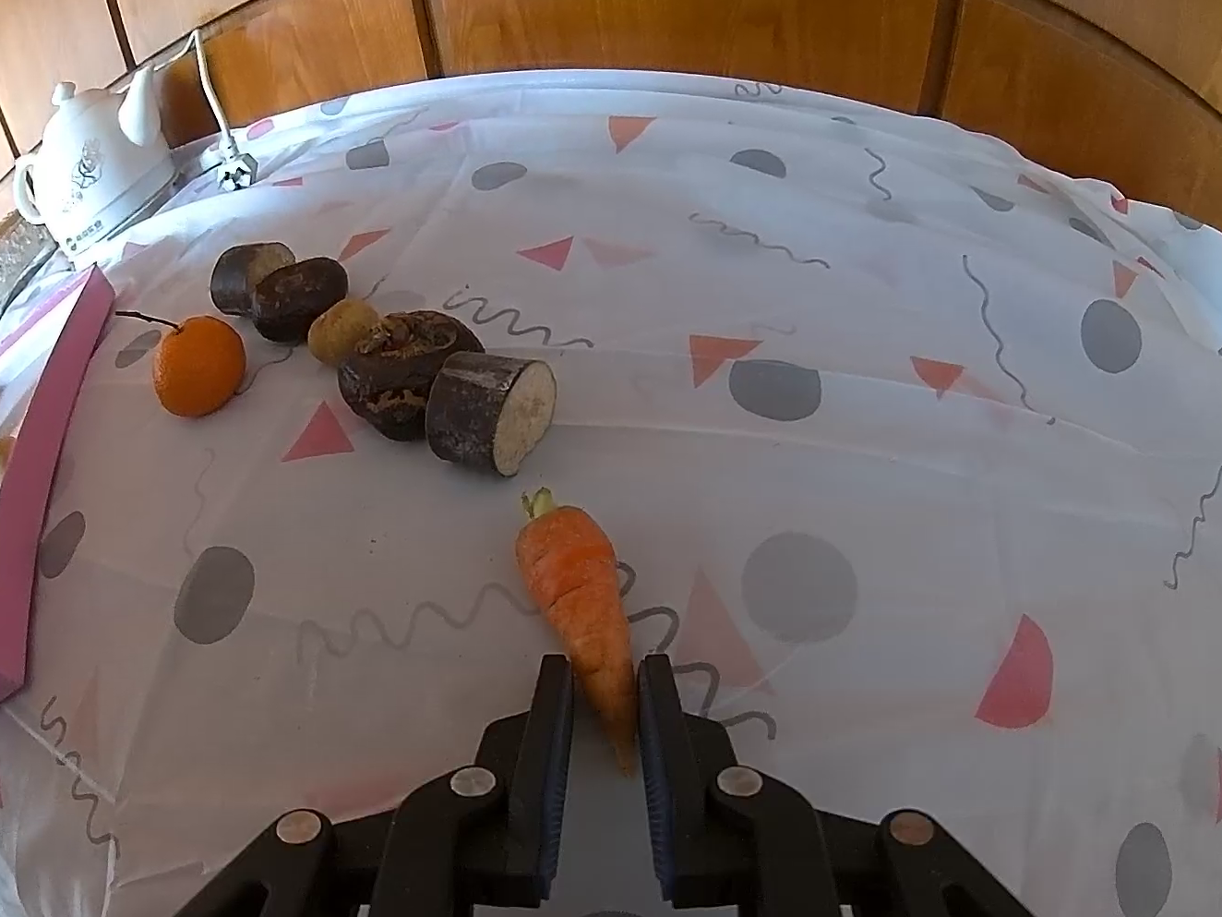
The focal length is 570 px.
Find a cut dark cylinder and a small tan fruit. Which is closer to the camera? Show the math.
Cut dark cylinder: at (489, 407), depth: about 13.8 cm
Small tan fruit: at (346, 324), depth: about 17.4 cm
Compare the depths: 13.8 < 17.4
Closer: cut dark cylinder
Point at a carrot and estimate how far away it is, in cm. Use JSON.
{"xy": [567, 558], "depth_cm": 12.6}
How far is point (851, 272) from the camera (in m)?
0.209
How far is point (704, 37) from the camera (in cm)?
28.5
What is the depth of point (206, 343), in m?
0.164
